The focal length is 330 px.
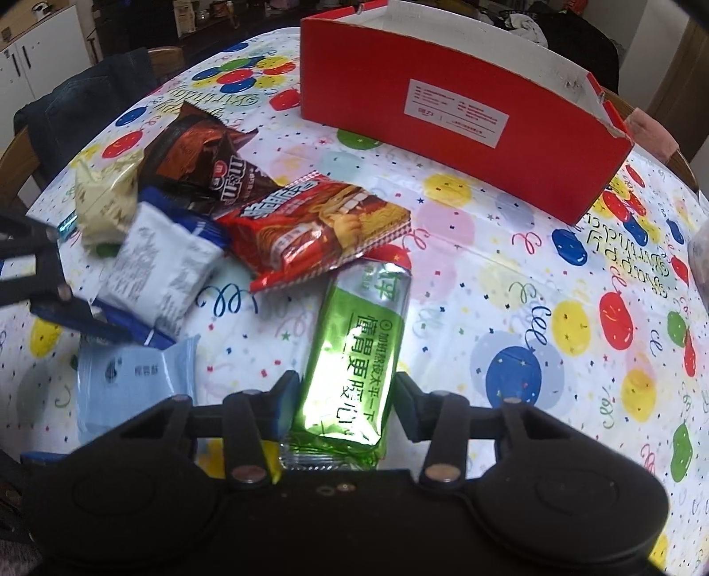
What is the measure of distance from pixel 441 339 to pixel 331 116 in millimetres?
223

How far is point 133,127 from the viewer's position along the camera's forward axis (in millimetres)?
287

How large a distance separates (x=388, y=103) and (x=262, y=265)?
17.9cm

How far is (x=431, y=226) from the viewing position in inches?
8.88

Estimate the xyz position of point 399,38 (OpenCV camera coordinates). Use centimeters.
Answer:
(3.7, -18.9, 17.9)

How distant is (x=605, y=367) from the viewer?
0.180 metres

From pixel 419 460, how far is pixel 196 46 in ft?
9.256

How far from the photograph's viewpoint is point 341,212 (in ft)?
0.544

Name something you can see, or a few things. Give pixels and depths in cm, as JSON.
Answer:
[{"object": "brown foil bag", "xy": [200, 160], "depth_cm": 19.4}, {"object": "tall red cardboard box", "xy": [443, 115], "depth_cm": 22.3}, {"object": "red crinkled noodle packet", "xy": [319, 231], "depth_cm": 15.7}, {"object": "white-and-blue wrapper", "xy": [164, 270], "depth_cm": 16.0}]

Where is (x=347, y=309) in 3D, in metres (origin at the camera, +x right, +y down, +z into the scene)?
(0.000, 0.003, 0.151)

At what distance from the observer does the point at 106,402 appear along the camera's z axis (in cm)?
13.8

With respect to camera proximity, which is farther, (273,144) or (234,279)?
(273,144)

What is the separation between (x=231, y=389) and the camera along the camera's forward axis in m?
0.163

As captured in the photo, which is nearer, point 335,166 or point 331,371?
point 331,371

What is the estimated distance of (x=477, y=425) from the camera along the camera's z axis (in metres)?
0.087

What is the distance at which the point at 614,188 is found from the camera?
0.292 meters

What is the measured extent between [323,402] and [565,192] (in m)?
0.250

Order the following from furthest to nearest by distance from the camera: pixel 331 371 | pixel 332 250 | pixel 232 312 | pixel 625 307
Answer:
pixel 625 307 → pixel 232 312 → pixel 332 250 → pixel 331 371
